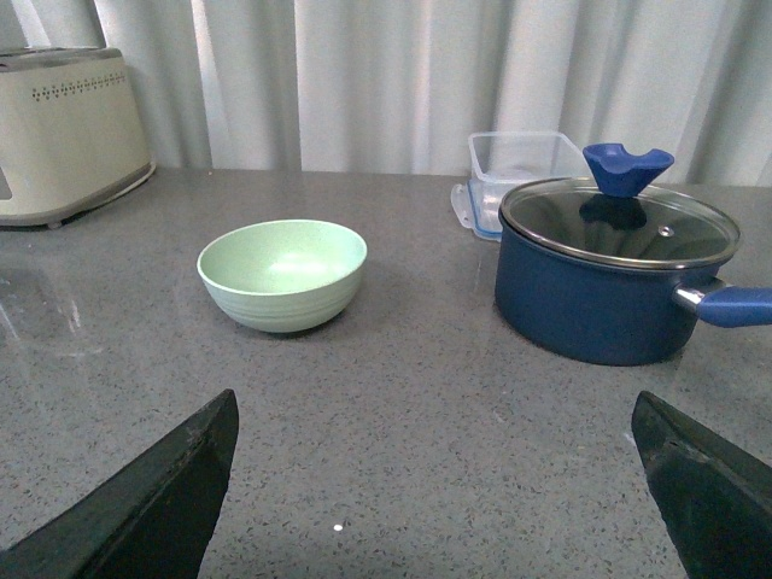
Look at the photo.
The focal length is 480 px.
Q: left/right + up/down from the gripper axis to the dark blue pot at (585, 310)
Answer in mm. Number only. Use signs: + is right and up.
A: [131, -108]
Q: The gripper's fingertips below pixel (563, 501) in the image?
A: no
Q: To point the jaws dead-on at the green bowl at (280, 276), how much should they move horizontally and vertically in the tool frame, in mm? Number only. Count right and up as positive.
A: [-107, -138]
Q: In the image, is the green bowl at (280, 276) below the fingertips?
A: no
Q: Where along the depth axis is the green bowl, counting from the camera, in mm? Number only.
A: 445
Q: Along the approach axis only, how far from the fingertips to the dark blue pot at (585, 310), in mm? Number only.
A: 211
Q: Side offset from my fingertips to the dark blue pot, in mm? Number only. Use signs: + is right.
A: 131
